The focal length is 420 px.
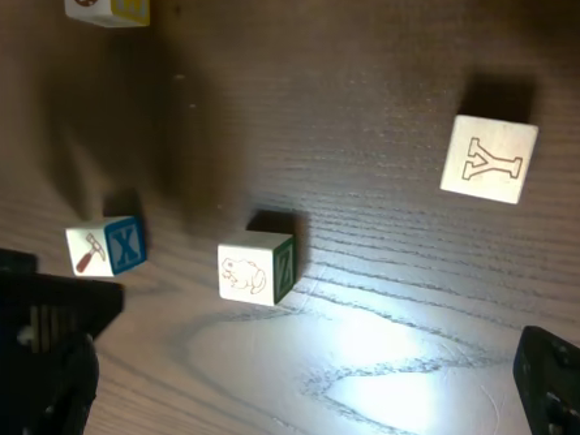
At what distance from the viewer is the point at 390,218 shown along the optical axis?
20.7cm

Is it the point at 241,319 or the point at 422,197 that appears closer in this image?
the point at 422,197

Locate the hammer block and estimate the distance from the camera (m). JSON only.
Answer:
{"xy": [106, 249], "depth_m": 0.237}

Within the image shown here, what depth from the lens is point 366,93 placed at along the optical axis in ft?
0.651

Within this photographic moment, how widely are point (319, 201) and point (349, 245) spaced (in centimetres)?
2.8

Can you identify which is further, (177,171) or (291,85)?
(177,171)

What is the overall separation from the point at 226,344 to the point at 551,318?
0.176 m

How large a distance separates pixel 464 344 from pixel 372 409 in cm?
6.5

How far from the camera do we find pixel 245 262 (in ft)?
0.682

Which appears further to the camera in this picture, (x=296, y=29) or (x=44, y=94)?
(x=44, y=94)

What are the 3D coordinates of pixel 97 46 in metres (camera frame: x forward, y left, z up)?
(0.248, 0.114, 0.101)

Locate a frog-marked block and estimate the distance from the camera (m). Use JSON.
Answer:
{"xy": [256, 271], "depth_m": 0.207}

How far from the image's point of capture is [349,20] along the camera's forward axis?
19.4cm

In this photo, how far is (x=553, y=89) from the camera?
171 millimetres

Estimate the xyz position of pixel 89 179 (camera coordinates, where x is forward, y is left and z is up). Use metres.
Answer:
(0.272, 0.128, 0.025)

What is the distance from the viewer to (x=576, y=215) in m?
0.178

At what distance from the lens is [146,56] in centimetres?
23.8

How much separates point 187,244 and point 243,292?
0.061m

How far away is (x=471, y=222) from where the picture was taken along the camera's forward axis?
194 millimetres
